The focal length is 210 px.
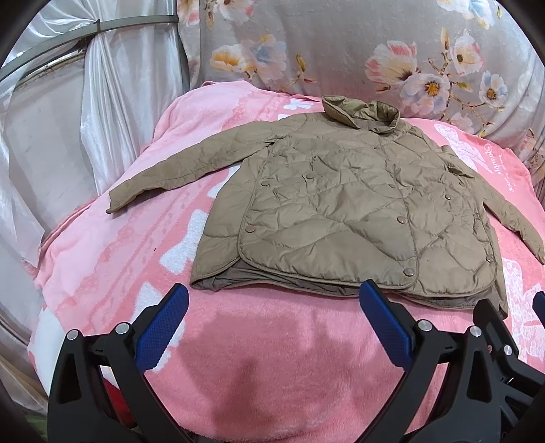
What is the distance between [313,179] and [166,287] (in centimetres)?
26.1

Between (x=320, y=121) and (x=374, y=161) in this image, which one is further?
(x=320, y=121)

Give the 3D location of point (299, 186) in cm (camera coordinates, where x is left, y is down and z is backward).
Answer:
(-4.0, -5.3, -31.2)

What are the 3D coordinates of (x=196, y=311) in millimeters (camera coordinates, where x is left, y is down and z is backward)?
(86, 102, -211)

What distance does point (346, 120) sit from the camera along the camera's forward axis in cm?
48.1

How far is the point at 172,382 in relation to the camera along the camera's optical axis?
0.15 meters

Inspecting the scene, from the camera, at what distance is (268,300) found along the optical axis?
0.22 metres

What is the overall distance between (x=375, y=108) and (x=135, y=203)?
66.5 cm

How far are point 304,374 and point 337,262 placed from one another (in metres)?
0.12

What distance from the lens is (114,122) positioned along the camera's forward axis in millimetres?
381

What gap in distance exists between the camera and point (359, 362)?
16.0 cm

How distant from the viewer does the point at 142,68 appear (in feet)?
1.31

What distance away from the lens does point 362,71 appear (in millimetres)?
494

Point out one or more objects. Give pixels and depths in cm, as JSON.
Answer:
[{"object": "khaki quilted jacket", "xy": [341, 211], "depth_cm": 26.0}, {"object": "pink blanket", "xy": [266, 358], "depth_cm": 17.5}]

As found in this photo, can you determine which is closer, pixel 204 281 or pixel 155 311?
pixel 155 311

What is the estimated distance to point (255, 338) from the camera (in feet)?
0.62

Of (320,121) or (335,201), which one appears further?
(320,121)

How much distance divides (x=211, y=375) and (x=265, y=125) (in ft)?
1.67
